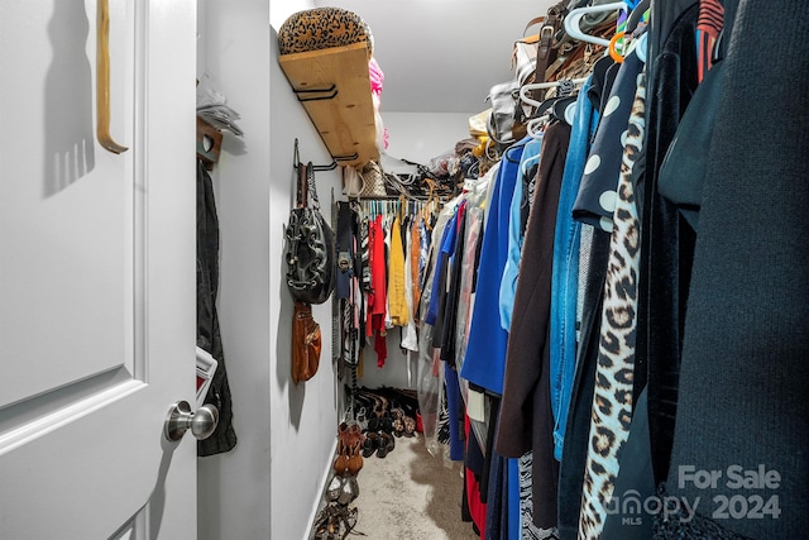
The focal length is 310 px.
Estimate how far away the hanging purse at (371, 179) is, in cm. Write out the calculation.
Edge pixels: (372, 160), (372, 198)
True size ≈ 28.4 cm
Size in pixels = 198 - 160 = 38 px
Depth = focal length × true size / size in pixels = 310 × 28.4 / 38 = 231.7 cm
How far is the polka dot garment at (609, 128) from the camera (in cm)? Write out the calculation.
Edge pixels: (629, 53), (595, 227)
True size ≈ 23.5 cm
Size in pixels = √((629 - 595)² + (227 - 53)²) = 177 px
Depth = focal length × true size / size in pixels = 310 × 23.5 / 177 = 41.2 cm
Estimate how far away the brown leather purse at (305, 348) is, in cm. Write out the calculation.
Edge pixels: (304, 304), (304, 382)
True size ≈ 29.6 cm
Size in pixels = 382 - 304 = 78 px
Depth = focal length × true size / size in pixels = 310 × 29.6 / 78 = 117.6 cm
